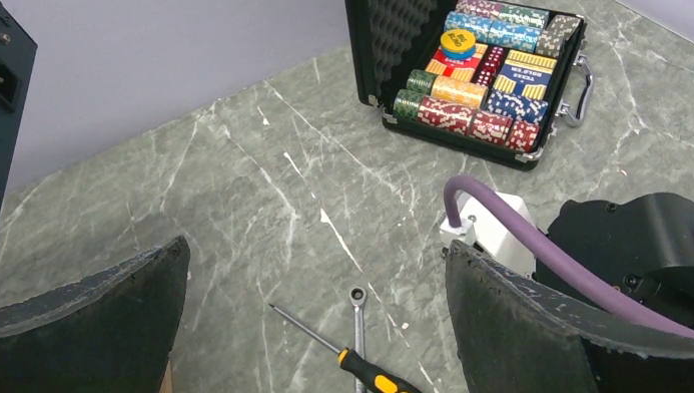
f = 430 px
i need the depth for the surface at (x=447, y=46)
0.637 m

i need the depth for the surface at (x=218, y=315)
0.476 m

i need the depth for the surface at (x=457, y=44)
0.639 m

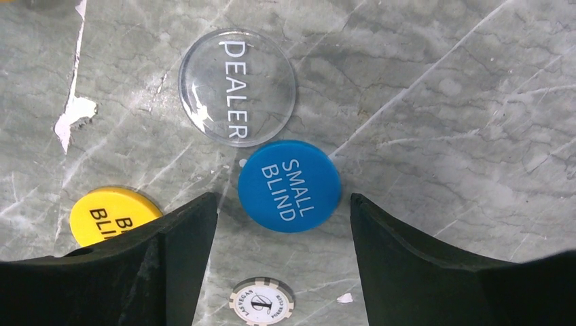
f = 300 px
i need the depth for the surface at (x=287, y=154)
0.137 m

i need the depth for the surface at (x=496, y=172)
0.145 m

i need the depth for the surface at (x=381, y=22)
0.118 m

